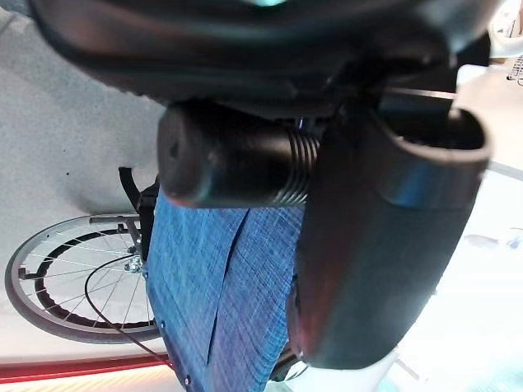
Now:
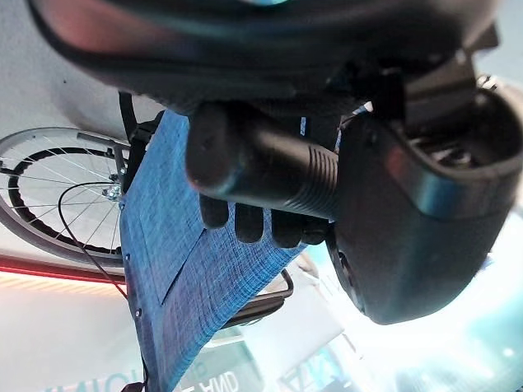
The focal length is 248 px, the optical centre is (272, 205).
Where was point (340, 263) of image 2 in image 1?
on the gripper
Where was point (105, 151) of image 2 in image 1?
[117, 227]
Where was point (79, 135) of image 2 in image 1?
[90, 220]
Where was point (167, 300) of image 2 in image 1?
[211, 357]
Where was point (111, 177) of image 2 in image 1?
[129, 250]
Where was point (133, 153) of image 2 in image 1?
[143, 220]
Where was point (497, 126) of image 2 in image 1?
on the gripper
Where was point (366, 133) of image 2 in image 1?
on the gripper
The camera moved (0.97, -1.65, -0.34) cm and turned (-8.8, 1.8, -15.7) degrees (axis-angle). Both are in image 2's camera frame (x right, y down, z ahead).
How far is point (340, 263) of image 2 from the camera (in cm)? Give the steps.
Same point in image 1: it moves with the camera, so can't triangulate
Depth ≈ 7.9 cm
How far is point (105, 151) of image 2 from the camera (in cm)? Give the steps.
Same point in image 1: (117, 227)
Lens distortion: small
Without the rotation = (117, 227) rotated by (8.8, -1.8, 15.7) degrees = (109, 144)
Disparity in y = 144 − 151 = -7 px, too small to triangulate
Depth ≈ 71.8 cm
